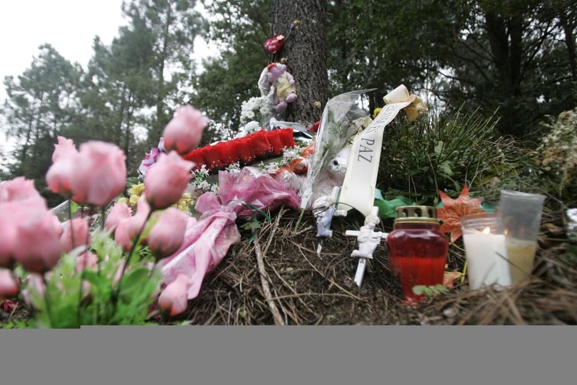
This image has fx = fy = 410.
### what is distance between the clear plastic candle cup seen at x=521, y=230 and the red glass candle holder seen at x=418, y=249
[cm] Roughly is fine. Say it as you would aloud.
fifteen centimetres

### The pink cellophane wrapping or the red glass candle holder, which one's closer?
the red glass candle holder

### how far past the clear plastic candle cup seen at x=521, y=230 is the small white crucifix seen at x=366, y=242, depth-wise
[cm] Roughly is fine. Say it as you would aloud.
thirteen centimetres

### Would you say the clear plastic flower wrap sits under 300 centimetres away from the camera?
yes

